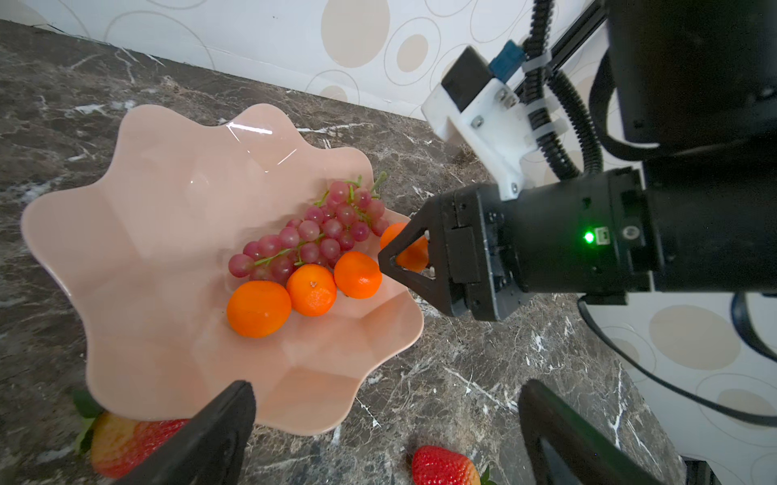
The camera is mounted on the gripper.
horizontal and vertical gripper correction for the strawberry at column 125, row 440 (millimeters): 132 left, then 60 down
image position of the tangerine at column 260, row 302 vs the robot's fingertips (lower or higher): higher
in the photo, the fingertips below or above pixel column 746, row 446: above
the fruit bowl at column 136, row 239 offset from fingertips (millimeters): 165 left, then 7 up, then 105 forward
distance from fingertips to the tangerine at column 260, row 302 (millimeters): 136
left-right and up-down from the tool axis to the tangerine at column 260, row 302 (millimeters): 88 left, then 36 down
